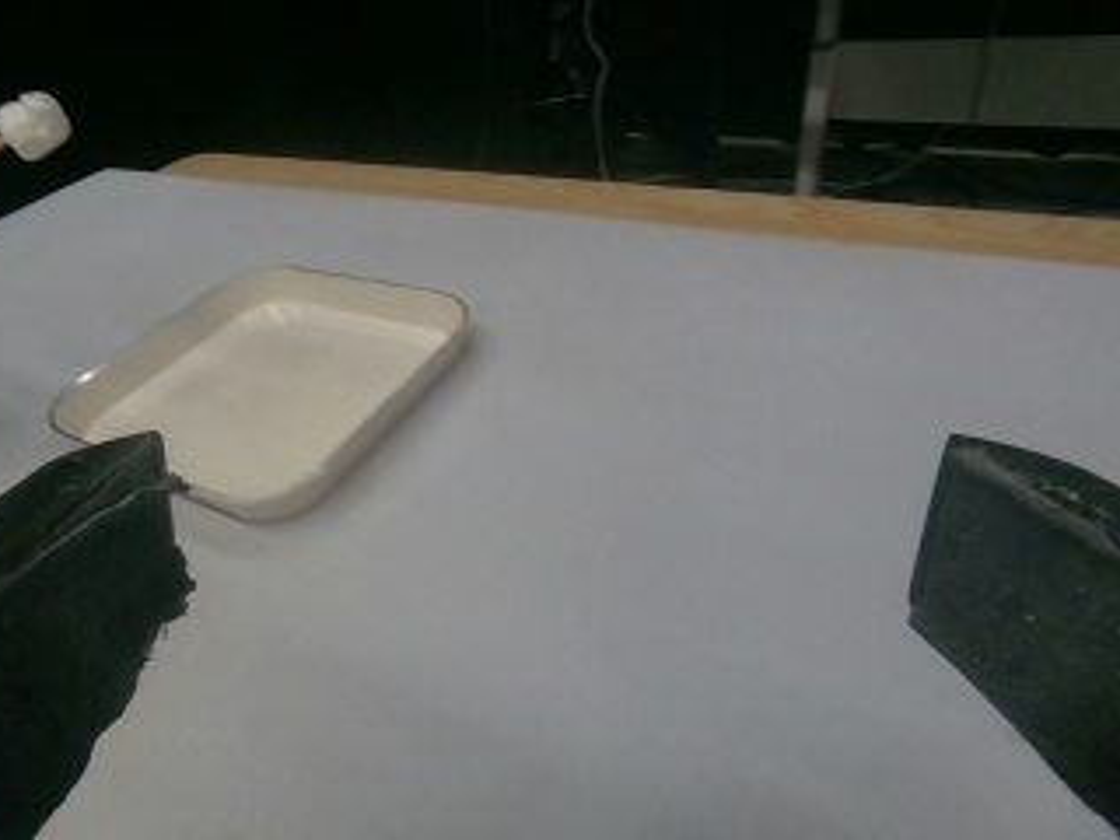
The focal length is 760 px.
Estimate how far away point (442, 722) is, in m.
0.208
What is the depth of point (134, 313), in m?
0.435
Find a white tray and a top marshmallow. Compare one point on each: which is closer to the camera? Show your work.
White tray: pixel (271, 379), depth: about 35.4 cm
Top marshmallow: pixel (36, 131), depth: about 26.9 cm
Depths: 26.9 < 35.4
Closer: top marshmallow
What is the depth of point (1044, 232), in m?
0.392
